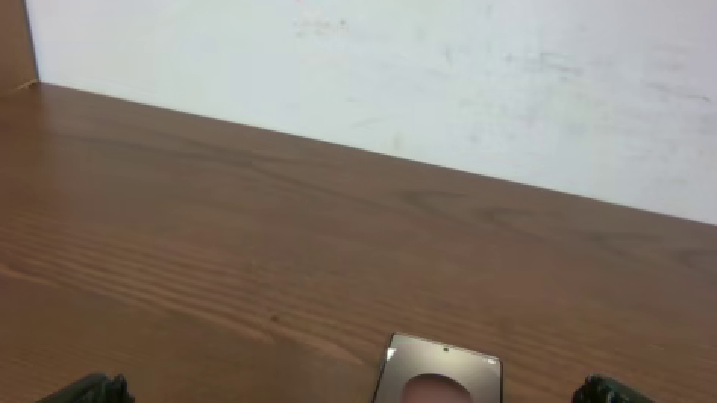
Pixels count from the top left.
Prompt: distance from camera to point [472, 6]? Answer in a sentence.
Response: I'd estimate 54 centimeters.

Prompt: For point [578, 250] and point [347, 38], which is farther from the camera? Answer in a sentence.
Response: Point [347, 38] is more distant.

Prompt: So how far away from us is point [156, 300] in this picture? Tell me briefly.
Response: Maybe 34 centimeters.

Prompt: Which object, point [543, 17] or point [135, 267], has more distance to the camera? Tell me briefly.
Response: point [543, 17]

